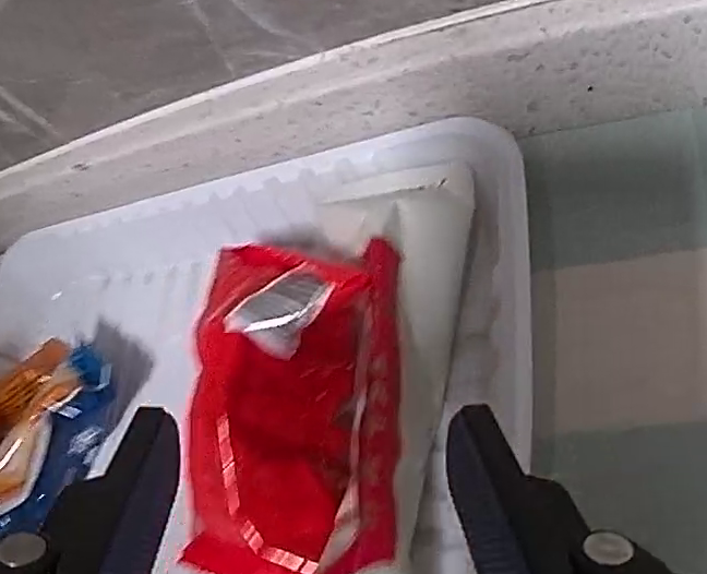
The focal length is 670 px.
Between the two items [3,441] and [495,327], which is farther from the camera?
[3,441]

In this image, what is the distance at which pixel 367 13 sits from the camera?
20.1 cm

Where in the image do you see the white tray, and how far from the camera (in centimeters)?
[498,194], 19.6 centimeters

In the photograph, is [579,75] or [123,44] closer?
[579,75]

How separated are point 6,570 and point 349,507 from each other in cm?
10.9

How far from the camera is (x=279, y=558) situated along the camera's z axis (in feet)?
0.587

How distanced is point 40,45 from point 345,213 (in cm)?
13.4

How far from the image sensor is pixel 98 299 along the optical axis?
318 mm

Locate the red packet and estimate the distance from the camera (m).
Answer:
(282, 411), 0.193 m

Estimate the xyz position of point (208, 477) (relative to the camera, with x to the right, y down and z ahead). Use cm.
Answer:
(-4.3, 5.8, 19.3)

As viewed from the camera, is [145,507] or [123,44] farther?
[123,44]

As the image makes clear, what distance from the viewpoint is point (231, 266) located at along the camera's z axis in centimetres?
21.8

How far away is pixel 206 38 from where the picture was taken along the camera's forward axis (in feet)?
0.713

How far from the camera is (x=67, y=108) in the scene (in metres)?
0.260

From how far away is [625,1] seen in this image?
170 mm

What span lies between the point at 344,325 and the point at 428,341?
0.028m

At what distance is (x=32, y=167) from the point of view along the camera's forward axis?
0.299 metres

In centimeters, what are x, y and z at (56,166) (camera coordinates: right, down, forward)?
(-14.0, -5.6, 28.9)

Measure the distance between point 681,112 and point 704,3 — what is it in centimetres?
4.4
